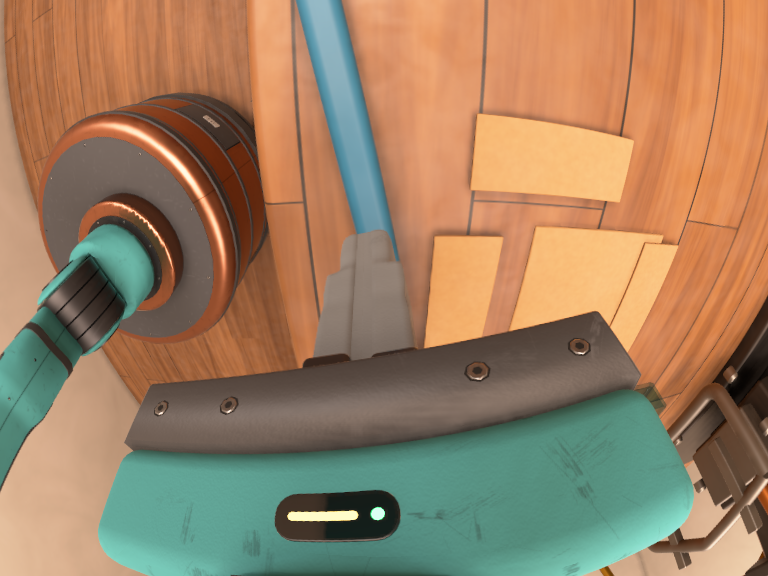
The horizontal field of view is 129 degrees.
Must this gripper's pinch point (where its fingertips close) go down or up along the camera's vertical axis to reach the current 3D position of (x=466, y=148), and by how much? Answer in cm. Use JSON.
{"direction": "up", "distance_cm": 7.0}

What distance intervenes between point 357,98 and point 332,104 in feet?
0.04

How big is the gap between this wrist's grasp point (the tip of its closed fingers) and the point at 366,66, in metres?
0.11

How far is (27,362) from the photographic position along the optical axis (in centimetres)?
26.9

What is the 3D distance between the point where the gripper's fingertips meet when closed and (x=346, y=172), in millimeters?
63

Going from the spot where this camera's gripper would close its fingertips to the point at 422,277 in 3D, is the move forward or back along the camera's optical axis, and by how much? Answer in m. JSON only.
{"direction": "forward", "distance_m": 0.099}

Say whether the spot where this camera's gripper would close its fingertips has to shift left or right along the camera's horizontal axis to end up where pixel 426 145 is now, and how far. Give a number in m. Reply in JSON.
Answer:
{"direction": "right", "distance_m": 0.032}

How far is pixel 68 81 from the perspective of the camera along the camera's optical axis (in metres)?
0.66

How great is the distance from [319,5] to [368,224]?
13.1 cm

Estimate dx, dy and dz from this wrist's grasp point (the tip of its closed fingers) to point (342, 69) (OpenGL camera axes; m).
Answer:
(-0.015, 0.097, 0.000)

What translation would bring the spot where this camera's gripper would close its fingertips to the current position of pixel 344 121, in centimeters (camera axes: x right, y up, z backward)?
(-1.5, 7.4, -1.7)

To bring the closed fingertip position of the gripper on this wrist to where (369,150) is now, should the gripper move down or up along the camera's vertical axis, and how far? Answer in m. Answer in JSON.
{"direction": "up", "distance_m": 0.060}

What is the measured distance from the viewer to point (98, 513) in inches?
41.37

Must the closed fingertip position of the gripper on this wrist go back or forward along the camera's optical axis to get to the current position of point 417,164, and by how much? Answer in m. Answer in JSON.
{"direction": "forward", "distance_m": 0.050}

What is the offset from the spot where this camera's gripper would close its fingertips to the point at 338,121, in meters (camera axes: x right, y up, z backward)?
(-0.018, 0.074, -0.017)

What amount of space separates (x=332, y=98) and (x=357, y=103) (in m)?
0.01

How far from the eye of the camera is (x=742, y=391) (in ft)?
1.31

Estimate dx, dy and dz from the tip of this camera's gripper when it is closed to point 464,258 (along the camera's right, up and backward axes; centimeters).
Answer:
(6.3, 0.5, -8.5)

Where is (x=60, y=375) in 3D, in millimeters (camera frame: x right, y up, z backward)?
(-465, -126, -323)

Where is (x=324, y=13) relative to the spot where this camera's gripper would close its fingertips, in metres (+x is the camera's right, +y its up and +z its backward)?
(-0.024, 0.124, 0.018)
